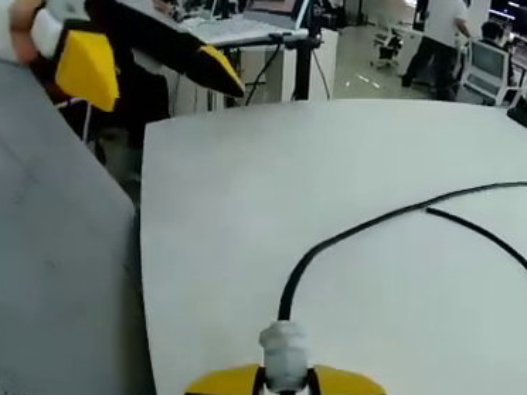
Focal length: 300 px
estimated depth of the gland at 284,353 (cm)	12.0
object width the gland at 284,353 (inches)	0.7
